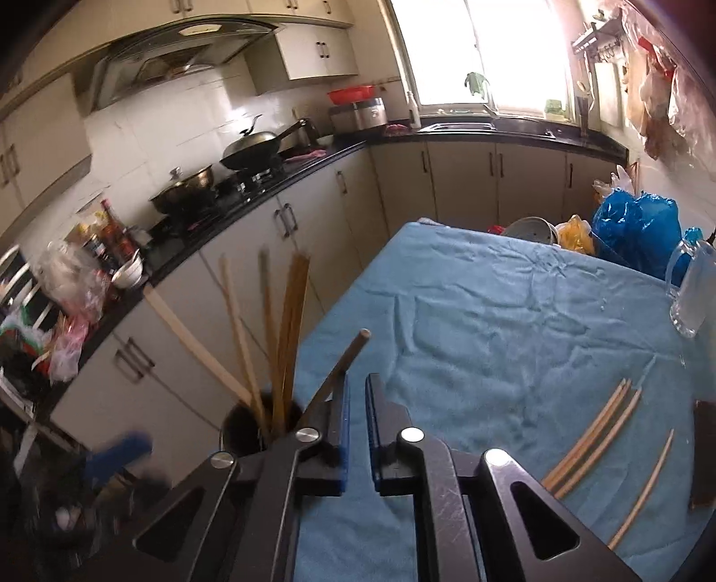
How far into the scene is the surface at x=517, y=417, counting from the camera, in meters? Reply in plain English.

I'd estimate 0.238 m.

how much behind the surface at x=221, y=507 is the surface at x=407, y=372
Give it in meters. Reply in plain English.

Something like 0.271 m.

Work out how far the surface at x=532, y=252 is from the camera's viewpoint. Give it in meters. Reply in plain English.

Around 0.419 m.

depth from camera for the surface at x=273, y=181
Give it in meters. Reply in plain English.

Close to 1.026 m.

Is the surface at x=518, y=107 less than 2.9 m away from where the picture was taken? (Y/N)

Y

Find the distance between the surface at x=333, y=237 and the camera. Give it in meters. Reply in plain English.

Depth: 1.352 m.

